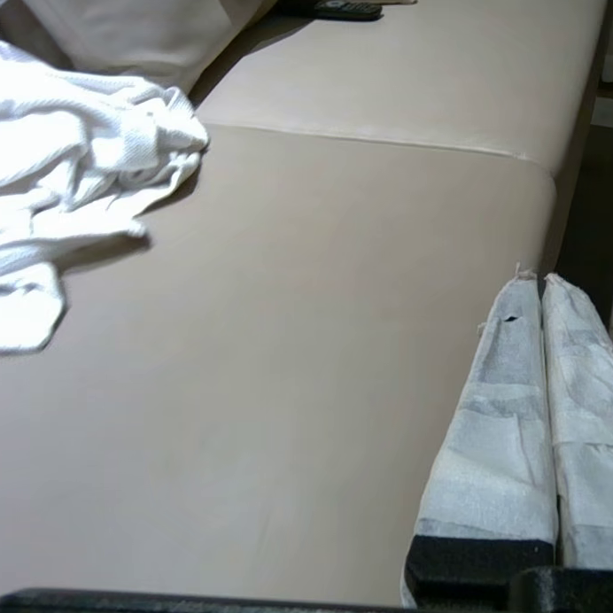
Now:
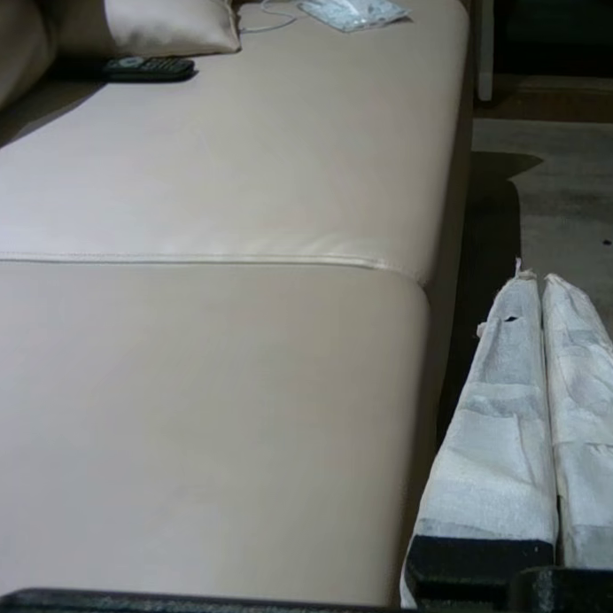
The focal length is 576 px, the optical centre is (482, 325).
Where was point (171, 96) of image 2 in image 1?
[362, 31]
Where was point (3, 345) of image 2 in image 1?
[261, 169]
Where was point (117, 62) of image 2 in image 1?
[324, 3]
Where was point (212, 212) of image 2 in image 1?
[395, 110]
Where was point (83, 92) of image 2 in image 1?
[296, 24]
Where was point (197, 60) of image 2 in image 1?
[383, 7]
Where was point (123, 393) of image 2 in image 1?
[343, 204]
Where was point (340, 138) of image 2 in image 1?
[494, 71]
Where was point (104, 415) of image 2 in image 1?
[331, 212]
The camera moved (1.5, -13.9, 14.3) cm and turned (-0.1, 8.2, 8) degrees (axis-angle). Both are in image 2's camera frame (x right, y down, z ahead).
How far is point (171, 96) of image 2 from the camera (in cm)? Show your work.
Same point in image 1: (362, 31)
Lens distortion: small
With the camera's turn undone = (362, 31) rotated by (0.1, -8.2, -8) degrees = (230, 42)
Parallax in x = 230 - 171 = 59 px
Pixels from centre = 230 - 482 = -252 px
Depth = (focal length * move right - pixels from centre * move ahead) / parallax = (576 * 1.5 - (-252) * 14.3) / 59 = (864 - (-3603.6)) / 59 = 4467.6 / 59 = 75.7 cm
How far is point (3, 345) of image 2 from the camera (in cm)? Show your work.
Same point in image 1: (261, 169)
Lens distortion: small
With the camera's turn undone = (261, 169) rotated by (0.1, -8.2, -8) degrees = (139, 197)
Parallax in y = 197 - 345 = -148 px
Pixels from centre = 197 - 325 = -128 px
Depth = (focal length * move down - pixels from centre * move ahead) / parallax = (576 * (-13.9) - (-128) * 14.3) / (-148) = (-8006.4 - (-1830.4)) / (-148) = -6176 / (-148) = 41.7 cm
